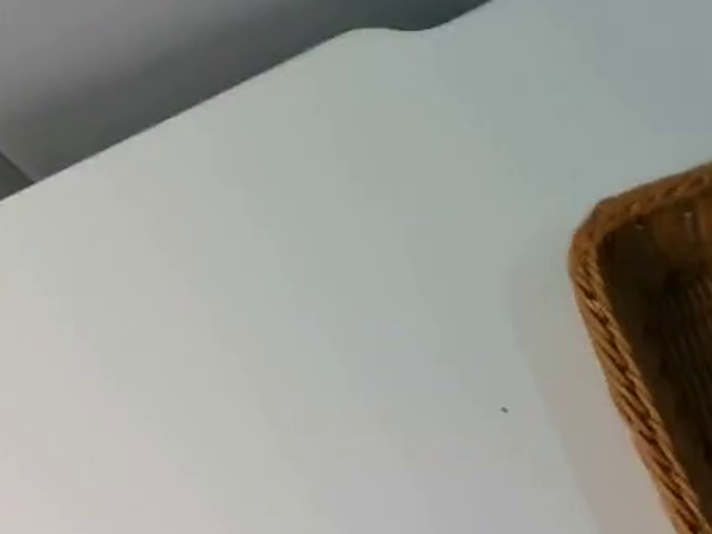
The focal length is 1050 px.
[request] Work out how far the point at <170, 478> is from the camera's viewpoint.
A: 34.9 centimetres
B: 58.2 centimetres
C: 20.9 centimetres
D: 96.9 centimetres
[reply] B: 58.2 centimetres
[request] Work out how far the point at <400, 327> is from the camera's viewpoint.
A: 26.6 centimetres
B: 127.9 centimetres
C: 58.3 centimetres
[reply] C: 58.3 centimetres
[request] Work out how far the point at <386, 291> is from the camera's viewpoint.
A: 59.4 centimetres
B: 38.5 centimetres
C: 24.9 centimetres
[reply] A: 59.4 centimetres
